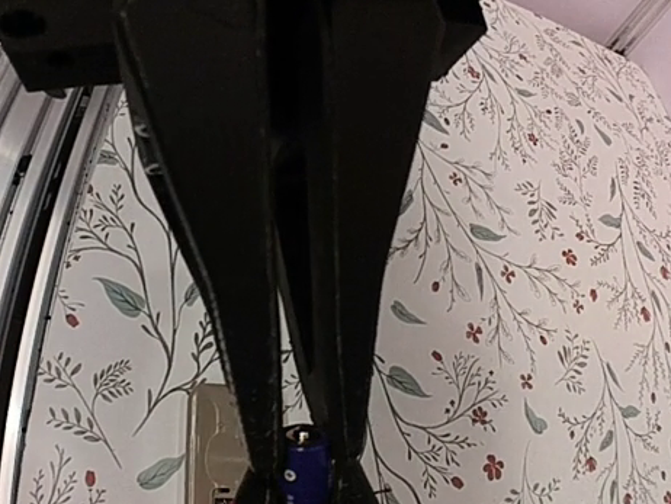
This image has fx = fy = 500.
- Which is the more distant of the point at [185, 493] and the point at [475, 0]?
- the point at [185, 493]
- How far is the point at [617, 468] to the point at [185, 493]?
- 31.4 cm
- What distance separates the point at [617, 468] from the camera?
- 32.1 cm
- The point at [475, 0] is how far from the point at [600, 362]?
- 35.3 cm
